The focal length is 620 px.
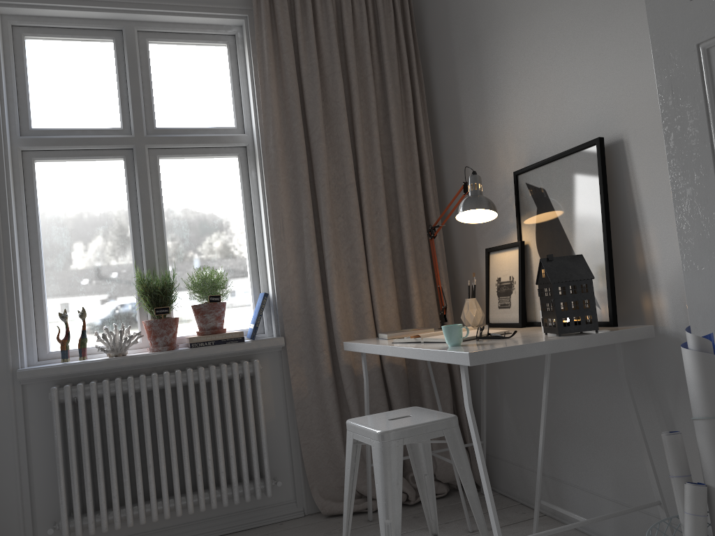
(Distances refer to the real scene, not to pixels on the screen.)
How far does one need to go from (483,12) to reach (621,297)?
1.39 metres

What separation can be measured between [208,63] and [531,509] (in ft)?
8.25

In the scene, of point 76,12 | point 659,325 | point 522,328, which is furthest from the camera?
point 76,12

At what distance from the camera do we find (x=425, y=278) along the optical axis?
301 centimetres

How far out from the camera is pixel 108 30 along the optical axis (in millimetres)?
2849

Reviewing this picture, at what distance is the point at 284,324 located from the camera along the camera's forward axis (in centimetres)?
282

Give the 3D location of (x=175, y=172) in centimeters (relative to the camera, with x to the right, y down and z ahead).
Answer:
(-86, -44, 292)

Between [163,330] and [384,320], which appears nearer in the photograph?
[163,330]

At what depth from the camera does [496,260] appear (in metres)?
2.56

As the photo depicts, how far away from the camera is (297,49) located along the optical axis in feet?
9.77

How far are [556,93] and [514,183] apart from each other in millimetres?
371

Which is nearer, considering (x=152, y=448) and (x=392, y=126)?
(x=152, y=448)

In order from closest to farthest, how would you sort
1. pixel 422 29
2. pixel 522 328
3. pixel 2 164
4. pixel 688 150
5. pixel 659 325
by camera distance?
pixel 688 150, pixel 659 325, pixel 522 328, pixel 2 164, pixel 422 29

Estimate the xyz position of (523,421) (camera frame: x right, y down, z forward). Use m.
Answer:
(0.71, 0.66, 2.64)

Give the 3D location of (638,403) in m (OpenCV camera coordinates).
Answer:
(0.91, 0.45, 2.01)

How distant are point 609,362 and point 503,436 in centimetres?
84

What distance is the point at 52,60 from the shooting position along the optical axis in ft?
9.12

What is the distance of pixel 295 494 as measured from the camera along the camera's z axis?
285 centimetres

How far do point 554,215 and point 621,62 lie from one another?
1.81 feet

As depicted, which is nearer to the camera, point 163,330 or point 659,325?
point 659,325

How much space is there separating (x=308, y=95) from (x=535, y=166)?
1146mm

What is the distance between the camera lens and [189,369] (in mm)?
2616

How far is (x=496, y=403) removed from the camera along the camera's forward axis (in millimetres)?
2827
